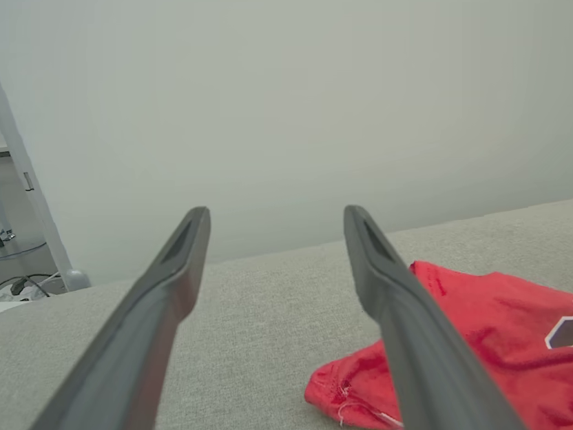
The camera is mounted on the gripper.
<question>distance from camera to the spot at pixel (249, 320)?</question>
<answer>Roughly 336 mm</answer>
<question>distance from camera to the spot at pixel (154, 284)?</question>
<answer>Roughly 73 mm</answer>
<question>distance from camera to the spot at pixel (266, 100)?</question>
<answer>Roughly 569 mm</answer>
